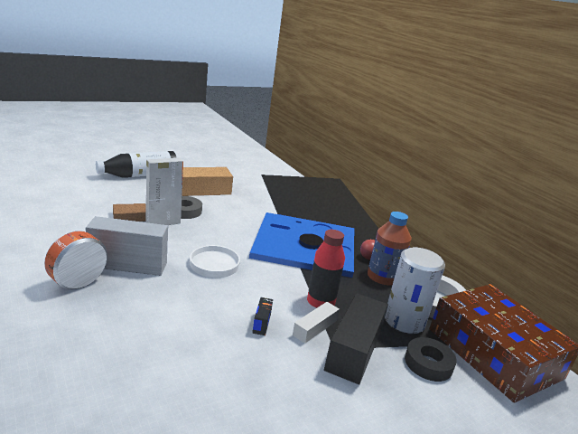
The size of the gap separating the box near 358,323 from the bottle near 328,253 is 3.8 cm.
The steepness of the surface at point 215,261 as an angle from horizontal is 0 degrees.
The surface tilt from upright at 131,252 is 0 degrees.
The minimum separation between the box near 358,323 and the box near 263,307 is 9.8 cm.
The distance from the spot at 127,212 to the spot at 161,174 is 11.1 cm.
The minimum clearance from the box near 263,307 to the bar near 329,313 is 3.8 cm.
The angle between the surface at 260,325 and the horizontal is 90 degrees.
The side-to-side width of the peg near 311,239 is 4.8 cm.
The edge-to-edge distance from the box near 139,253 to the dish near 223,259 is 3.8 cm.
